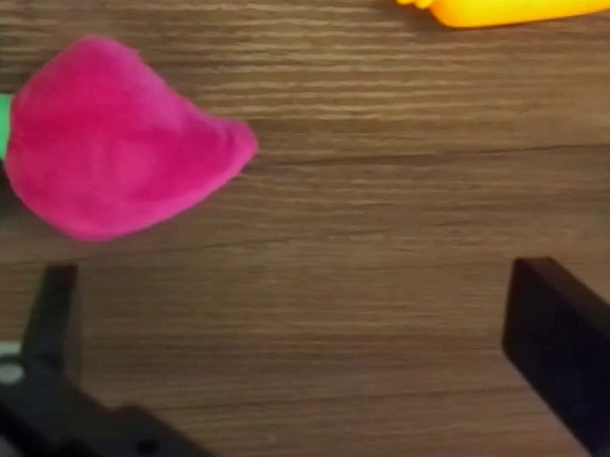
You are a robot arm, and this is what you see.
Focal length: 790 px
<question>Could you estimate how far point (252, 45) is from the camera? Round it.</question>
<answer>26 centimeters.</answer>
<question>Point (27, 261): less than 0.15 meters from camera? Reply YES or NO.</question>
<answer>NO.</answer>
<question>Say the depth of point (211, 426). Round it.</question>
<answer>Looks like 31 centimeters.</answer>
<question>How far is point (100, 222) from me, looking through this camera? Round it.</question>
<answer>Approximately 21 centimeters.</answer>
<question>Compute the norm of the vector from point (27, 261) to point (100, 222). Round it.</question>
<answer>Just about 6 centimeters.</answer>
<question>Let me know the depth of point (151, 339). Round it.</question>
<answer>I'd say 29 centimeters.</answer>
